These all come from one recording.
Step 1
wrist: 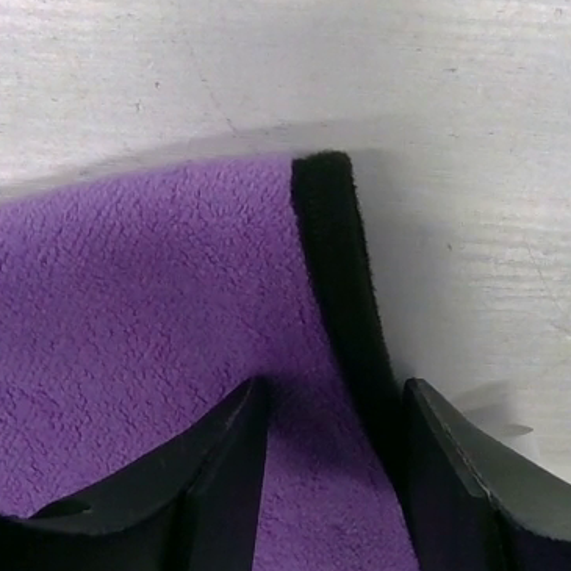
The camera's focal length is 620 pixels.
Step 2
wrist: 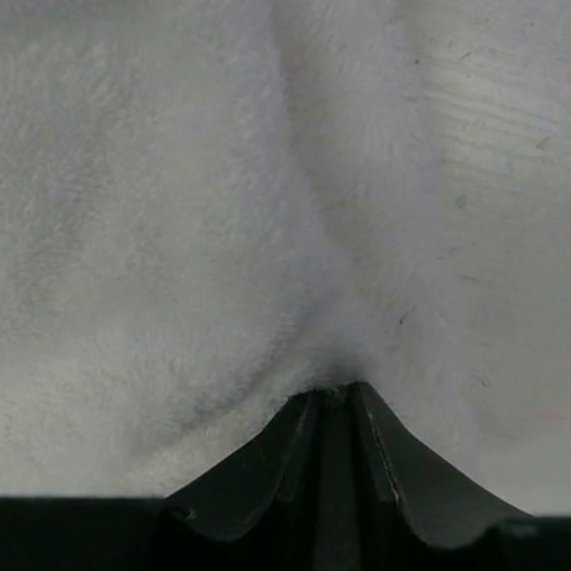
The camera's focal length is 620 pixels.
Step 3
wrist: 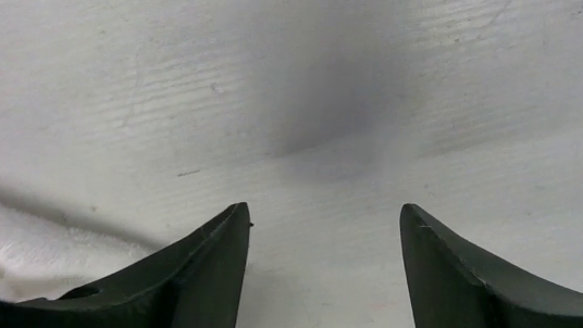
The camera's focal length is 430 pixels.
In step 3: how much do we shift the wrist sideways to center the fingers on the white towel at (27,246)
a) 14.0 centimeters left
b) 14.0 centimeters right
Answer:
a) 14.0 centimeters left
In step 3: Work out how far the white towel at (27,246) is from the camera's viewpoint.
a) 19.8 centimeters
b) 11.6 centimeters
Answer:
a) 19.8 centimeters
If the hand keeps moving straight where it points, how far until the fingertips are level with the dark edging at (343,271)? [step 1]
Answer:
0.9 centimeters
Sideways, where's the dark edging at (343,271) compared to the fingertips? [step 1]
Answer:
0.2 centimeters right
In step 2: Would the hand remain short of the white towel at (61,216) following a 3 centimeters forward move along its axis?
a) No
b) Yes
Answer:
a) No
